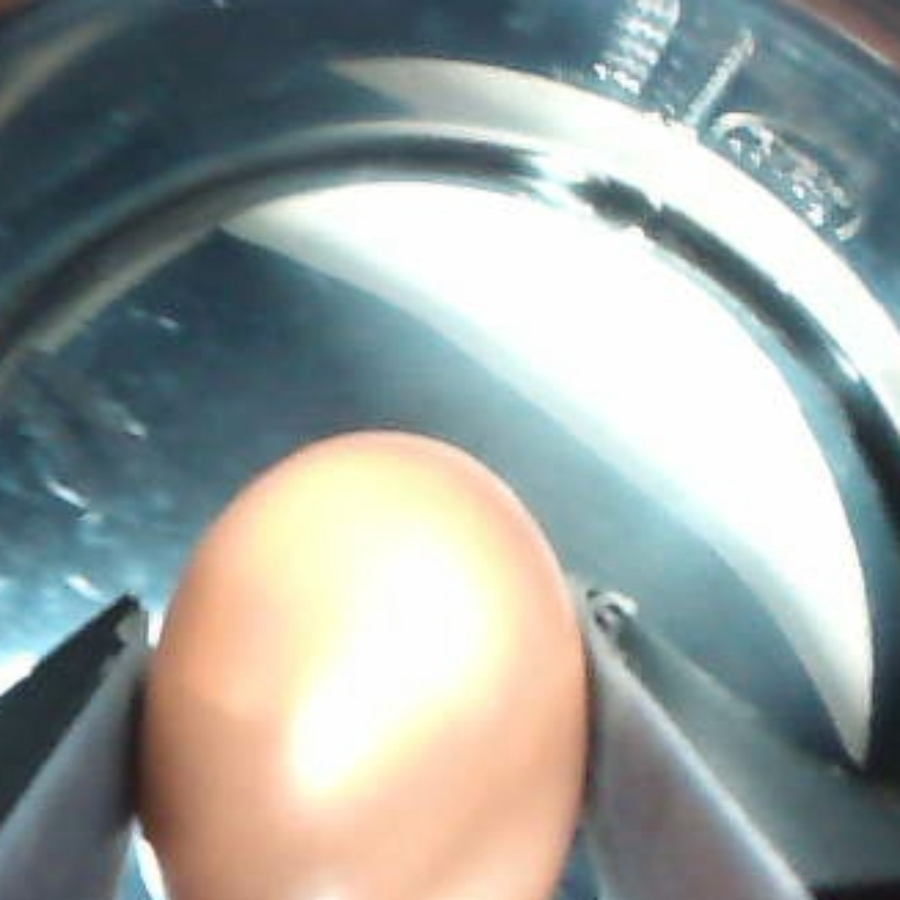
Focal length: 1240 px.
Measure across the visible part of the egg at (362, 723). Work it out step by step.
Real span ≈ 4.1 cm
Opposite edges: (139, 784), (583, 663)
Span in pixels = sqrt((583 - 139)^2 + (784 - 663)^2) = 460 px
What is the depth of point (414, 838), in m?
0.098
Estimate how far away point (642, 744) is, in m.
0.109
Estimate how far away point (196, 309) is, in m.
0.166
